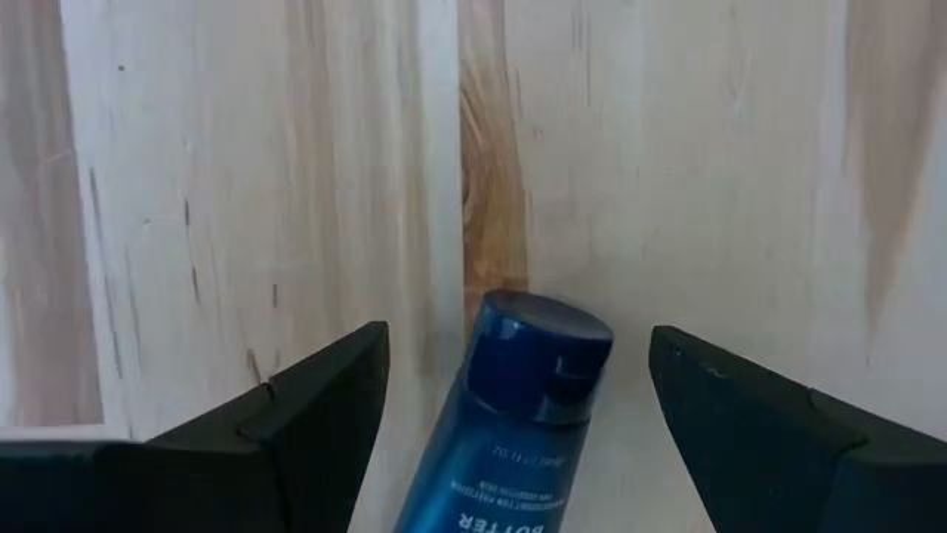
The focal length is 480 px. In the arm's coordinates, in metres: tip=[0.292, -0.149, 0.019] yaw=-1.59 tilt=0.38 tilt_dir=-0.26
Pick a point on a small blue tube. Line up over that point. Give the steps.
Small blue tube: at (511, 415)
Going straight down, the gripper lands at: (521, 354)
Gap right in the picture ≈ -0.004 m
Gap up in the picture ≈ -0.011 m
Picture right, in the arm's axes = (cos(yaw), sin(yaw)) = (cos(-1.59), sin(-1.59)) = (-0.019, -1.000)
Picture up, in the arm's axes = (-sin(yaw), cos(yaw)) = (1.000, -0.019)
Move = gap right × picture right + gap up × picture up = -0.004 × (-0.019, -1.000) + (-0.011) × (1.000, -0.019) = (-0.011, 0.004) m
New position = tip + move = (0.292, -0.149) + (-0.011, 0.004) = (0.281, -0.145) m
Distance to move = √((-0.011)² + 0.004²) = 0.012 m
Lined up before the move (within 0.02 m)? 0.012 < 0.02, so yes
